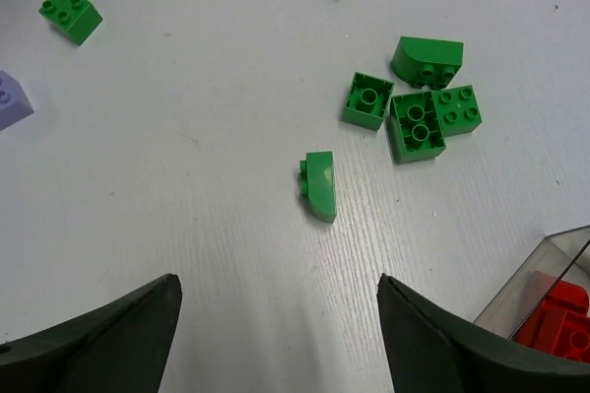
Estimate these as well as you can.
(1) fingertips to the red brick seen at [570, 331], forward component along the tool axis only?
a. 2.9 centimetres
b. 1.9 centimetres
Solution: a
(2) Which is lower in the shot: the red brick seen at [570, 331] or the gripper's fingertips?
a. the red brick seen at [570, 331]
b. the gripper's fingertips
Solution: a
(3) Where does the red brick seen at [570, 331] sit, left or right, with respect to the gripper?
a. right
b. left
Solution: a
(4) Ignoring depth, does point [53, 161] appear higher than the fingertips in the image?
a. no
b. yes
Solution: b
